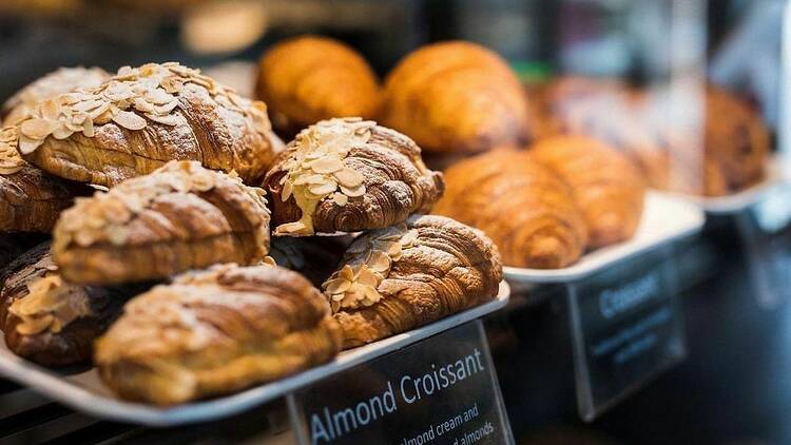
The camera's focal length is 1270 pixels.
The sign holder at (624, 330): how wide? Measure in metres. 0.098
Work out how long the sign holder at (624, 330) is. Measure in metres. 0.145
Let me know the depth of the white tray at (647, 237). Measure in metres. 1.038
Estimate, in the real 3D scene, the distance from the white tray at (647, 237) to the sign holder at (624, 330). Measure in metres. 0.104
